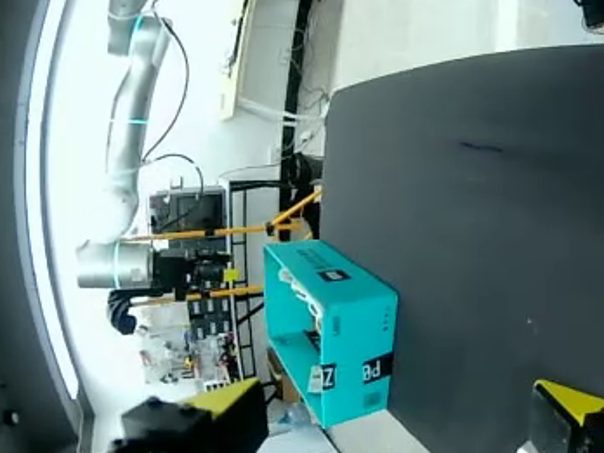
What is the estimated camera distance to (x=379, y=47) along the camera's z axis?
2.119m

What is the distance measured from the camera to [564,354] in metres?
0.325

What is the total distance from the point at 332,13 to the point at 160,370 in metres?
3.726

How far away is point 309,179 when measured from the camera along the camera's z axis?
2795mm

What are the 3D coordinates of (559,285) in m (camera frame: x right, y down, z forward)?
(0.290, 0.064, 0.337)

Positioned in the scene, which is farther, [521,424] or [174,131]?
[174,131]

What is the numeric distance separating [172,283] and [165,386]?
333.7 centimetres

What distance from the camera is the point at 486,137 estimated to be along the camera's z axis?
0.441 meters

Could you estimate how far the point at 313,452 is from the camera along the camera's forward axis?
2.936 meters

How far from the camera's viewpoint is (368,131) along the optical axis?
74.2cm

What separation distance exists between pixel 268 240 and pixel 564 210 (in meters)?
3.284

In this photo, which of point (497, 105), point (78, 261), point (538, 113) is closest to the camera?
point (538, 113)

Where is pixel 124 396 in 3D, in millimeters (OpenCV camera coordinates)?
(-2043, 1717, 3327)

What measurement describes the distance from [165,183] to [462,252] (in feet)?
9.952

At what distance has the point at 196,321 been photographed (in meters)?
3.044

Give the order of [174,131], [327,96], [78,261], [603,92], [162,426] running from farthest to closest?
[174,131]
[327,96]
[78,261]
[603,92]
[162,426]

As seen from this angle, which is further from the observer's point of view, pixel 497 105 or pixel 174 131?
pixel 174 131

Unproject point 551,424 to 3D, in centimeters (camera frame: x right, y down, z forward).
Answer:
(6.5, 5.4, 7.1)

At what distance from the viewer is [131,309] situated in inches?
114.40

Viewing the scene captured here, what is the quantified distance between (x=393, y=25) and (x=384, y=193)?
177.6cm

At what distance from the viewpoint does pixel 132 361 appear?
10.922 feet

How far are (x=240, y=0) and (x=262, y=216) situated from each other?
6.566ft

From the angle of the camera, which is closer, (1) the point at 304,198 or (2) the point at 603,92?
(2) the point at 603,92
